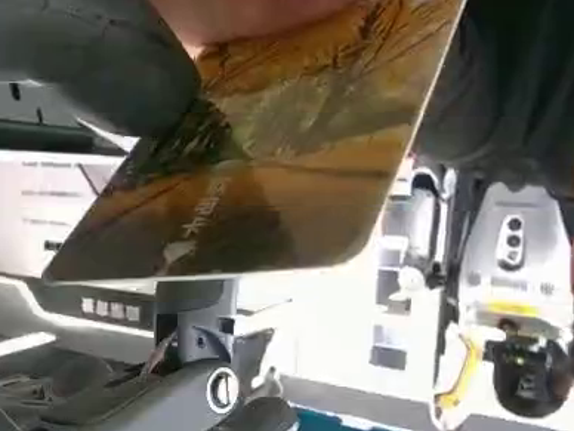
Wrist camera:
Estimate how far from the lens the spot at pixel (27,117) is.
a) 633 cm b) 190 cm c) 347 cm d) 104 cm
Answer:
d
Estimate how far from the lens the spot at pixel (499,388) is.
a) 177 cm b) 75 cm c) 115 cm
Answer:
a
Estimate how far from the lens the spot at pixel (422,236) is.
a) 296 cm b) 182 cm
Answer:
b
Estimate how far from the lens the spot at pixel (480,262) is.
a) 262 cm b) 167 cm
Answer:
b
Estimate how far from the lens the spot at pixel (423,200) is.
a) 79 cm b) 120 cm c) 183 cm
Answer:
c
